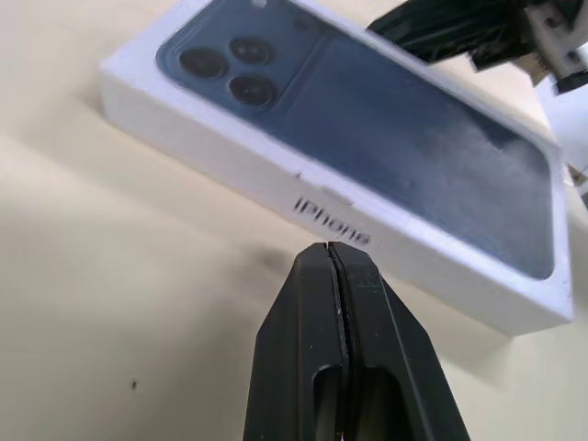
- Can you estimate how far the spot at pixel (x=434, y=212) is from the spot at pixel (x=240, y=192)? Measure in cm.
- 6.1 cm
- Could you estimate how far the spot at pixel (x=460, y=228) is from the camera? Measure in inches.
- 4.4 in
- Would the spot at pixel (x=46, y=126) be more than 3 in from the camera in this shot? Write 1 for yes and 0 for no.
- 1
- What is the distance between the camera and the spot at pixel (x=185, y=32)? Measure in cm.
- 11.4 cm
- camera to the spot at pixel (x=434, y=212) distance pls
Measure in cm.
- 11.2 cm
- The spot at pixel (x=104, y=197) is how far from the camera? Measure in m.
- 0.102 m
